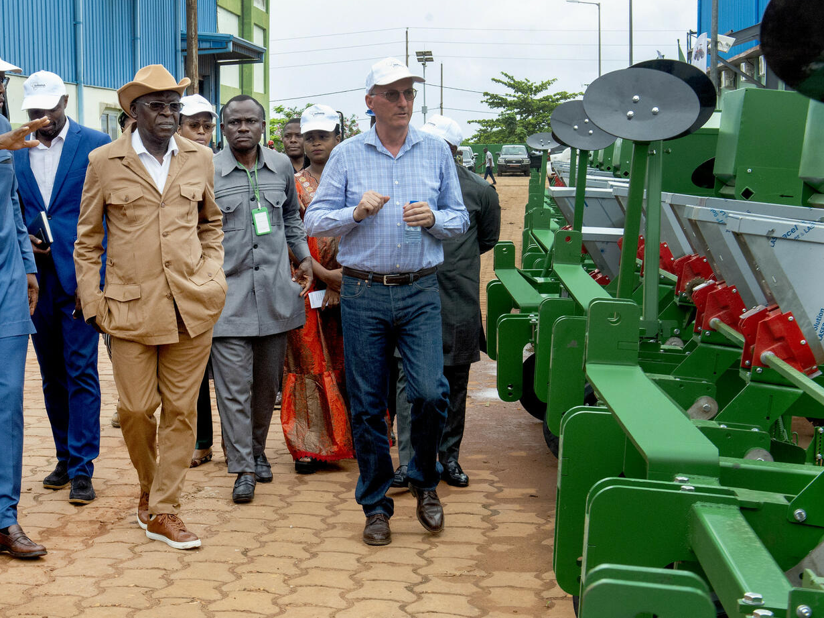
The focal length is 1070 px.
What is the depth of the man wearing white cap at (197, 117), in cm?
657.4
